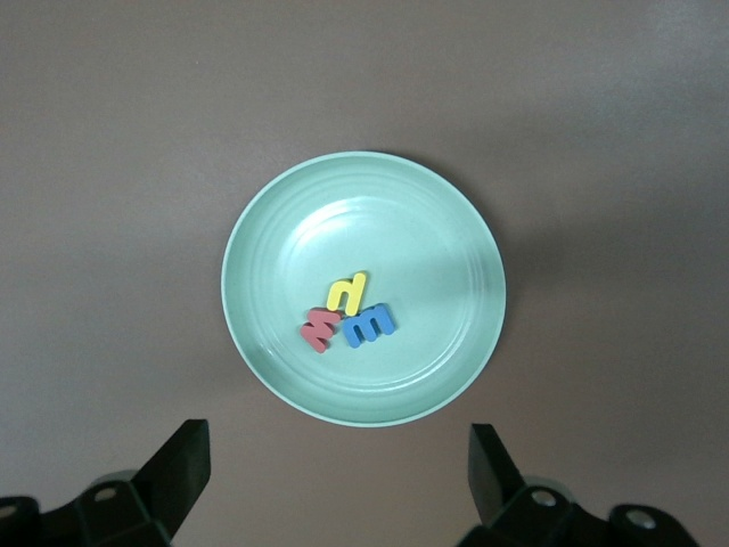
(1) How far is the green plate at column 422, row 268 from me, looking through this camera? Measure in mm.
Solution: 319 mm.
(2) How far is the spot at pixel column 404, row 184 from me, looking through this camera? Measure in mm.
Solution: 299 mm.
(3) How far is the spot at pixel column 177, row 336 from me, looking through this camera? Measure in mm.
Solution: 362 mm.
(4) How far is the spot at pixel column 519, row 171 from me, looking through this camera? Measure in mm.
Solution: 300 mm.
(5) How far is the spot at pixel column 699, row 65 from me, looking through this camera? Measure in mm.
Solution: 273 mm.
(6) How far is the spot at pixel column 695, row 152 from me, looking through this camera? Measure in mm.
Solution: 285 mm.
